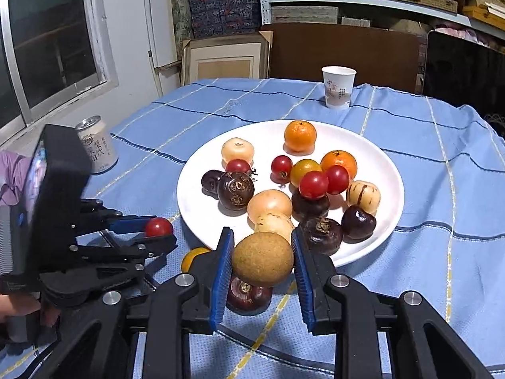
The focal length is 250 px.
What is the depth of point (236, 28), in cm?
140.5
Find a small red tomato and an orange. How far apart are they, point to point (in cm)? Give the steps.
Small red tomato: at (313, 186), depth ≈ 22.9 cm
Orange: at (300, 135), depth ≈ 33.3 cm
Gap across the image ≈ 6.3 cm
Depth gap = 33.3 − 22.9 = 10.4 cm
Straight-line distance = √(gap across the image² + depth gap²) = √(6.3² + 10.4²) = 12.2 cm
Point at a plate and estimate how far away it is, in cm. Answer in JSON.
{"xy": [200, 213], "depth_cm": 25.4}
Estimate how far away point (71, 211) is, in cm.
11.0
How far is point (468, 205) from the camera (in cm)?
23.8
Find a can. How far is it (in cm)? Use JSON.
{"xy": [94, 135], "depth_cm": 33.3}
